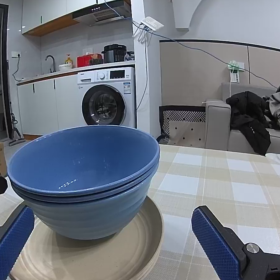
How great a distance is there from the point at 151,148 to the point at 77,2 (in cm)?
279.9

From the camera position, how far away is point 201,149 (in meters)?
0.65

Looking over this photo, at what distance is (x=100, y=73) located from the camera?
6.536 ft

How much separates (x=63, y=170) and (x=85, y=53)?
115.31 inches

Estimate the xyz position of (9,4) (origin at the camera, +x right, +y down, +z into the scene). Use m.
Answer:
(-2.078, -2.414, 2.098)

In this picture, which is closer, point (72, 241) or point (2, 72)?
point (72, 241)

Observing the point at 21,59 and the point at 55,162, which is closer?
the point at 55,162

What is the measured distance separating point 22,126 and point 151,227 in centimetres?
320.1

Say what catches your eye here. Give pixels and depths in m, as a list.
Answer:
- washing machine (107,100): 2.108 m

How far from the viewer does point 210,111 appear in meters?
1.54

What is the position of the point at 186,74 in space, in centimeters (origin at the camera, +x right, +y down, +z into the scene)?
(61.2, -84.4, 233.8)

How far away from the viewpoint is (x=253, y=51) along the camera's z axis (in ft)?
6.36

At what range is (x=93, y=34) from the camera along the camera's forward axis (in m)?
2.59

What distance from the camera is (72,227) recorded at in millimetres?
168

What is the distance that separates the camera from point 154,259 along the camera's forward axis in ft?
0.57

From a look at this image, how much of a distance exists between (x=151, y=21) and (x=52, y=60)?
82.41 inches

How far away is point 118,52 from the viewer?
2.24 meters

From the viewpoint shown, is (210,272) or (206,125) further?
(206,125)
